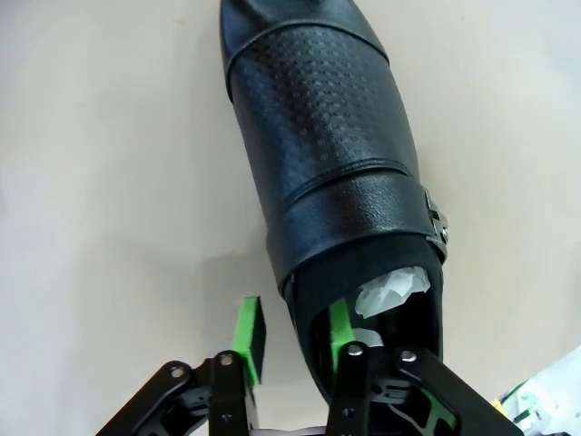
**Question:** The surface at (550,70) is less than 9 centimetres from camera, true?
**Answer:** No

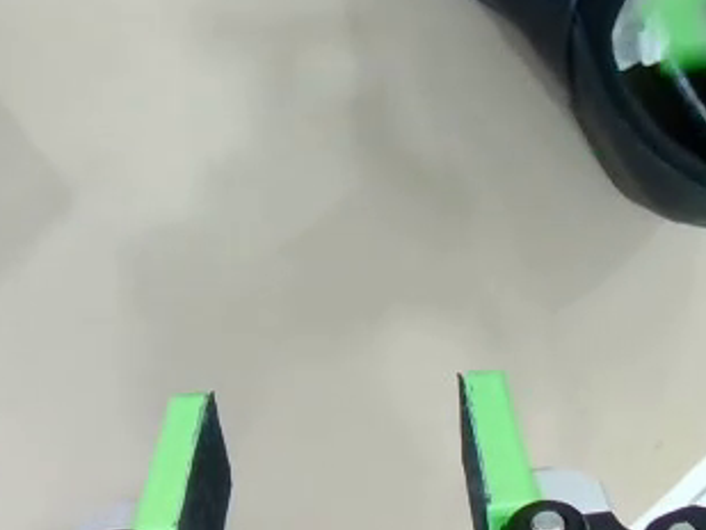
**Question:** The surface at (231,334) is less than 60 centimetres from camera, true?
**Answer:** Yes

